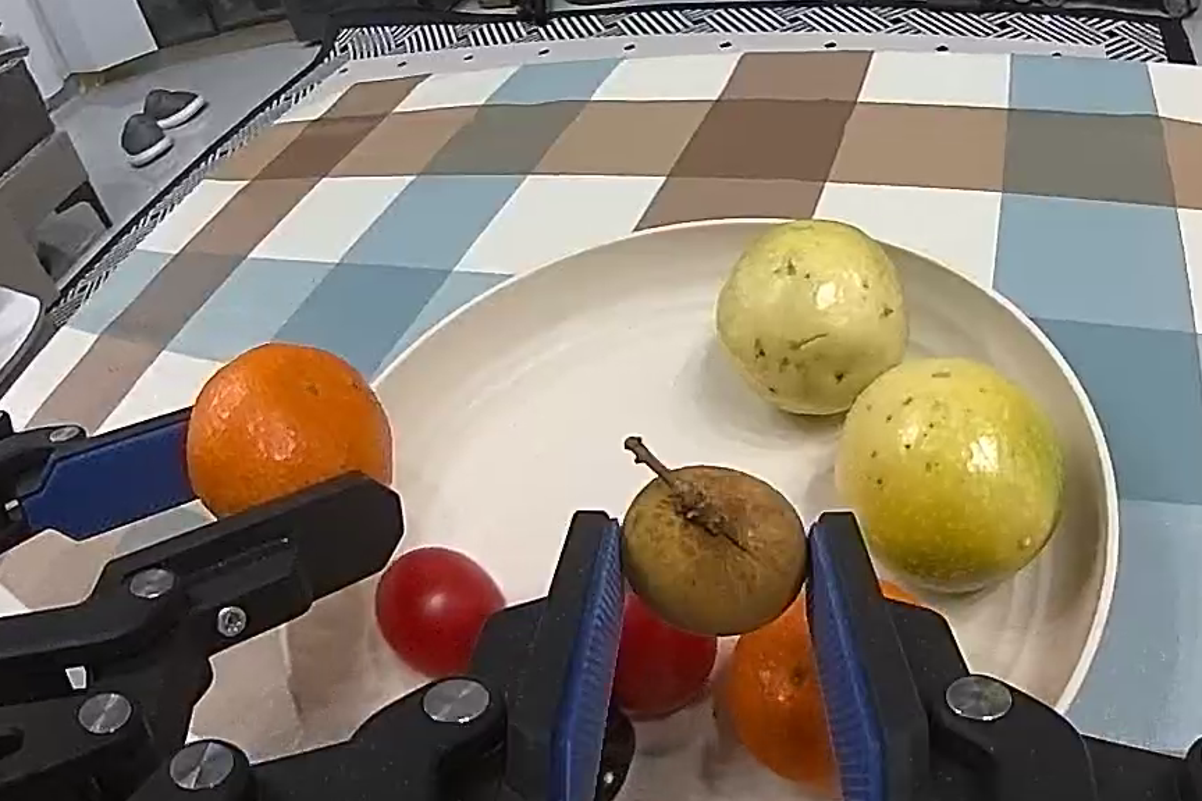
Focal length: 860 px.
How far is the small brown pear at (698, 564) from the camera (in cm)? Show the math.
Physical span ~ 2.5 cm
Endpoints: (679, 629), (728, 469)
Span in pixels = sqrt((728 - 679)**2 + (629 - 469)**2) = 167 px
Distance from the camera = focal length * physical span / span in pixels = 860 * 2.5 / 167 = 12.9 cm
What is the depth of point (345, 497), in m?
0.143
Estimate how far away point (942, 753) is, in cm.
7.4
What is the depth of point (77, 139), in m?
2.378
